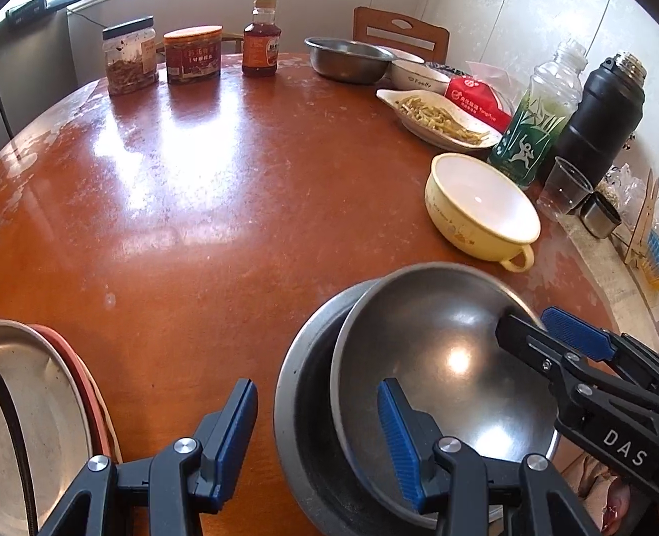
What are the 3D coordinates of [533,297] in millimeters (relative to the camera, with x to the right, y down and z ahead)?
(191, 21, 241)

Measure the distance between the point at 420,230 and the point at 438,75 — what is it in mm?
424

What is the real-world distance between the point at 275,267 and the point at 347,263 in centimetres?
5.2

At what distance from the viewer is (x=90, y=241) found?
19.5 cm

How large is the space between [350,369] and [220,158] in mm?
245

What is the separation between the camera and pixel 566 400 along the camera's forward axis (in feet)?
0.263

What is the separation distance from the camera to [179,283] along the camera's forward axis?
0.188 meters

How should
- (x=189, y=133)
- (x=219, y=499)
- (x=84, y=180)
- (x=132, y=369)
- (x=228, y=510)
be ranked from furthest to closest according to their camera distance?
1. (x=189, y=133)
2. (x=84, y=180)
3. (x=132, y=369)
4. (x=228, y=510)
5. (x=219, y=499)

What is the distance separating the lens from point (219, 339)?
170 mm

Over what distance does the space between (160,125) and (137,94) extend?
173mm

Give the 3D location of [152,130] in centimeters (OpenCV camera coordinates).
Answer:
(-21.3, -17.7, 30.6)

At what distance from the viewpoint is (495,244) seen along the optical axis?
215 millimetres

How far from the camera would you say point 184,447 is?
6.8 cm

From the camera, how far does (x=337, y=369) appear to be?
11.0cm

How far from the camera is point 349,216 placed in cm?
25.3

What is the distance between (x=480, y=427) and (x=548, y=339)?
0.194 feet

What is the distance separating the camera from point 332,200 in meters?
0.262

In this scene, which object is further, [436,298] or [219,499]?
[436,298]

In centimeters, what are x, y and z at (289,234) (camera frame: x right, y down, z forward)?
(-3.0, -2.5, 22.9)

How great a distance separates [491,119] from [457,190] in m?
0.238

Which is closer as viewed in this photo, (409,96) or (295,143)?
(295,143)

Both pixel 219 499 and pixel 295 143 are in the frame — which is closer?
pixel 219 499

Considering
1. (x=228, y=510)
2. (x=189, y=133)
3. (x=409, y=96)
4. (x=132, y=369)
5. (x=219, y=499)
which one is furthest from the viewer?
(x=409, y=96)
